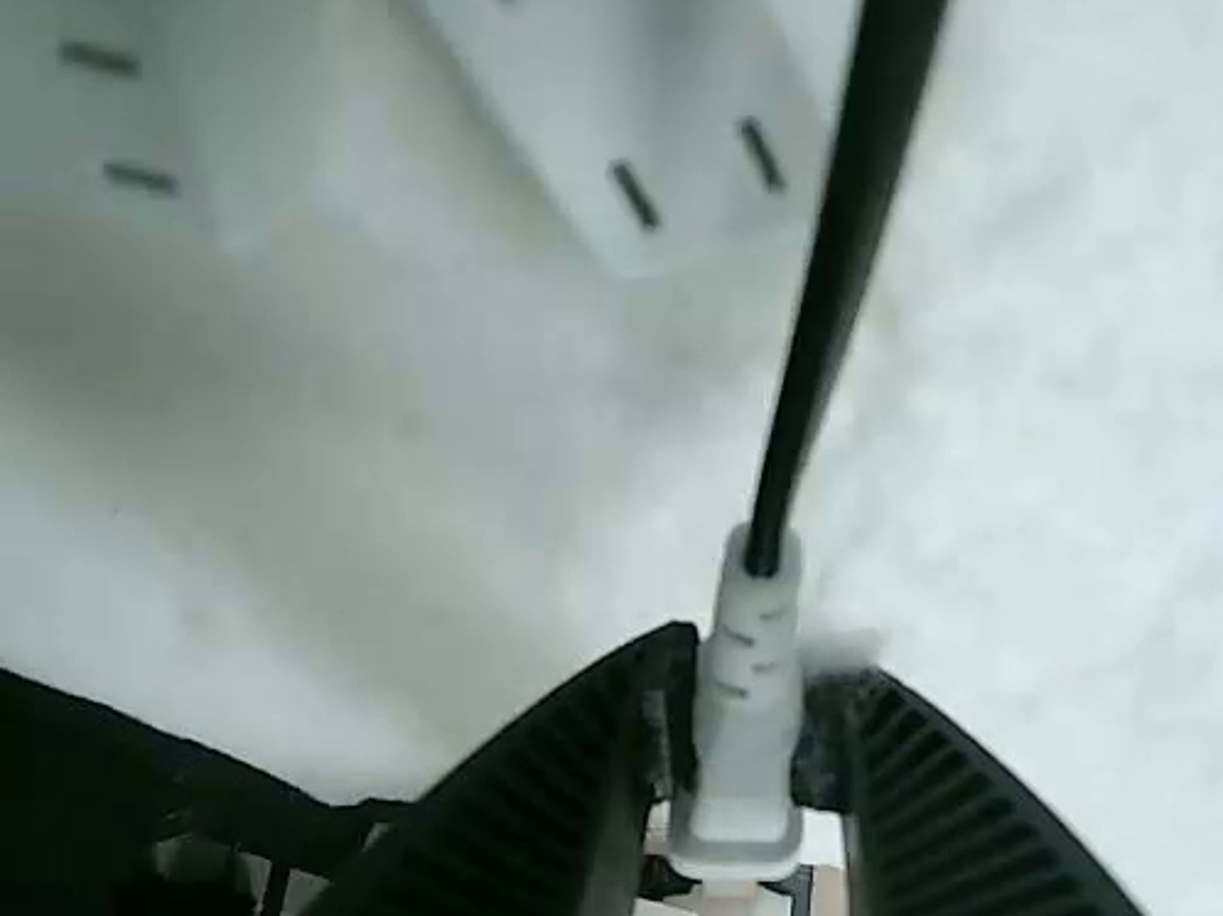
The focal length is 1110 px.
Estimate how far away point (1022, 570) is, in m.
0.164
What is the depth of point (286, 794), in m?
0.244
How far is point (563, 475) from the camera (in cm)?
16.4
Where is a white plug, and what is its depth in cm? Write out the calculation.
Location: (740, 821)
Edge pixels: (696, 702), (801, 702)
Apparent size = 801 - 696 = 105 px
Real size ≈ 1.2 cm
Distance = focal length · real size / apparent size = 1110 · 1.2 / 105 = 12.7 cm
